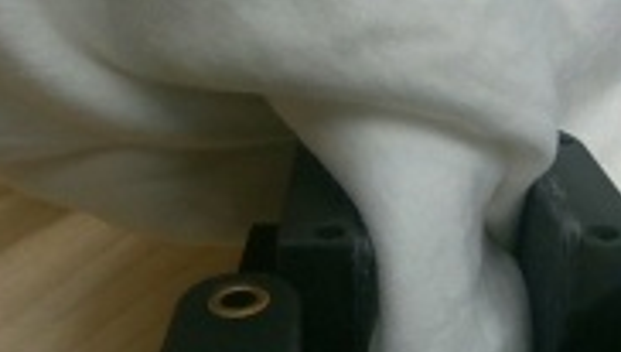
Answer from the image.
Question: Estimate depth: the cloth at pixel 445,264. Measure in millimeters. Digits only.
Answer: 81

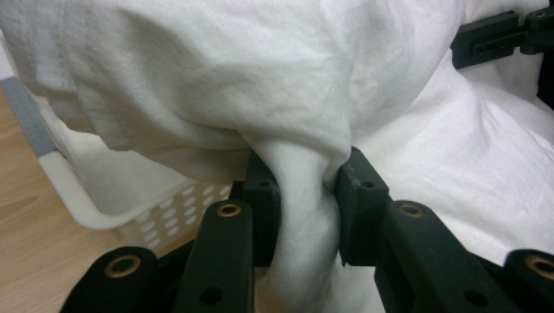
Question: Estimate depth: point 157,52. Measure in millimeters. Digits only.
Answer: 74

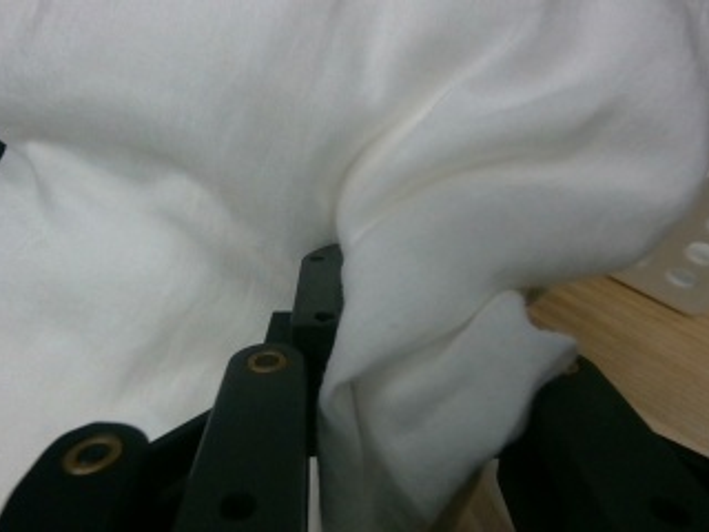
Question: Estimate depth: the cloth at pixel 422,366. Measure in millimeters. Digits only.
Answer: 70

